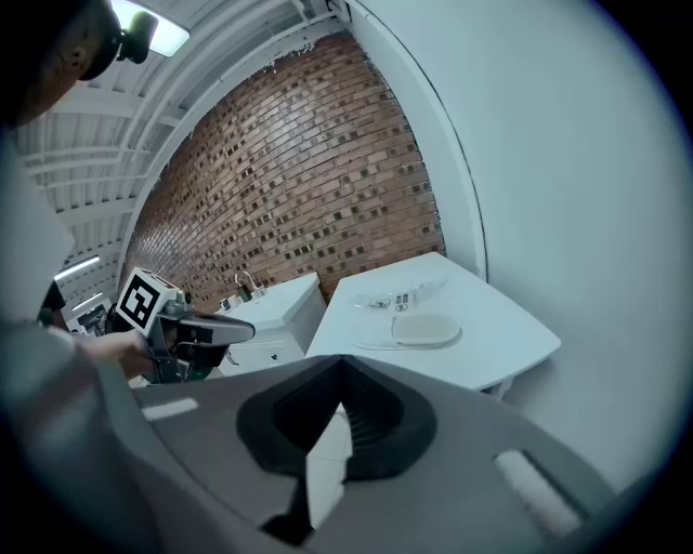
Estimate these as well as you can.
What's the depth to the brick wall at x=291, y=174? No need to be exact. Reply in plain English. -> The brick wall at x=291, y=174 sits 35 in from the camera.
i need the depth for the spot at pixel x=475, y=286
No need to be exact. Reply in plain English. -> The depth of the spot at pixel x=475, y=286 is 18 in.
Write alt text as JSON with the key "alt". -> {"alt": "Fisheye view from a gripper facing a white table, with a sink cabinet and brick wall behind"}
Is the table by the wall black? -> No, it's white.
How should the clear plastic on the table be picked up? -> Pinch a raised edge gently.
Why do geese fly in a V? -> Flying in a V saves energy, because each bird gets lift from the air moved by the one ahead.
